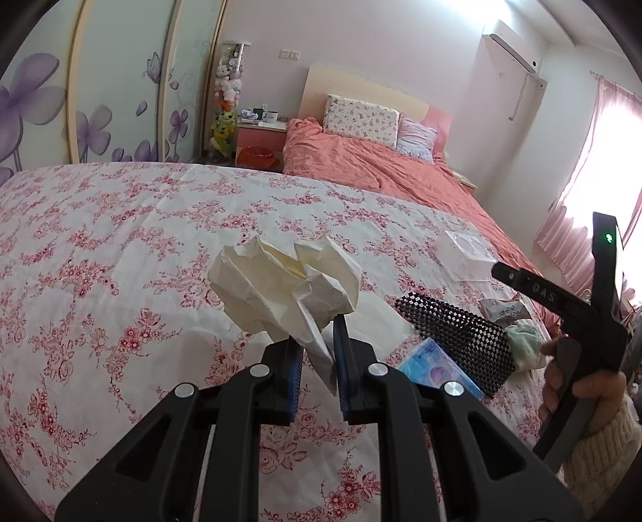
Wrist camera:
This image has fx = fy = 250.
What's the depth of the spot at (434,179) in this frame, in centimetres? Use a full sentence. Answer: The camera is separated from the spot at (434,179) by 165.8 centimetres.
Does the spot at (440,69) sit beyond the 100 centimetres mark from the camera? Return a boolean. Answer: True
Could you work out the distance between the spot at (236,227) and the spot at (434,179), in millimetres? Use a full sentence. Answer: A straight line from the spot at (236,227) to the spot at (434,179) would be 1798 millimetres long.
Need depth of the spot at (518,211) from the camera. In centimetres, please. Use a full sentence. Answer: The spot at (518,211) sits 220.7 centimetres from the camera.
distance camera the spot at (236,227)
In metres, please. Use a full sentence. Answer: The estimated depth of the spot at (236,227) from the camera is 0.253 metres.
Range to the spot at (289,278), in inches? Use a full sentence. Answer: In this image, the depth of the spot at (289,278) is roughly 4.3 inches.
